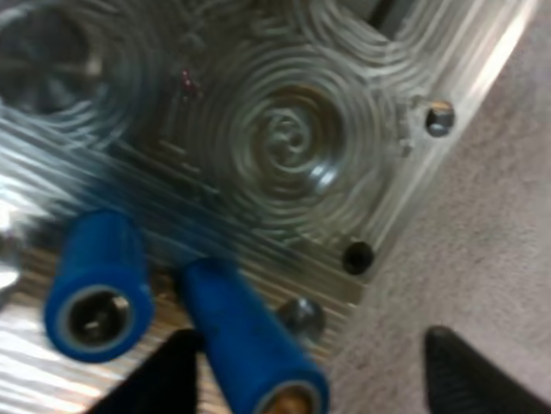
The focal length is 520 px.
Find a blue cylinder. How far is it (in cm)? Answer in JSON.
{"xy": [245, 337], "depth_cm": 10.4}
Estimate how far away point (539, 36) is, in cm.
22.0
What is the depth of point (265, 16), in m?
0.13
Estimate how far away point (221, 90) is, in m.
0.13
